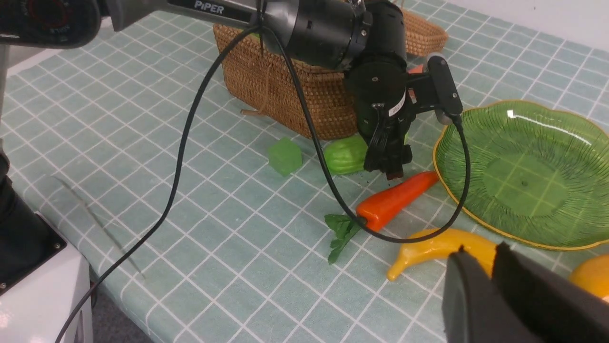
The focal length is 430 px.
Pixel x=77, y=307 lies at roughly 53.4 centimeters from the camera.
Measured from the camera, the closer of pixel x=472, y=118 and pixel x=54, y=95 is pixel x=472, y=118.
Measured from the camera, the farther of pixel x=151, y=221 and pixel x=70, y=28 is pixel x=151, y=221.
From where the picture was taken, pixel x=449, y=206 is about 56.9 centimeters away.
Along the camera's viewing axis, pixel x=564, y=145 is 60.7 centimeters out.
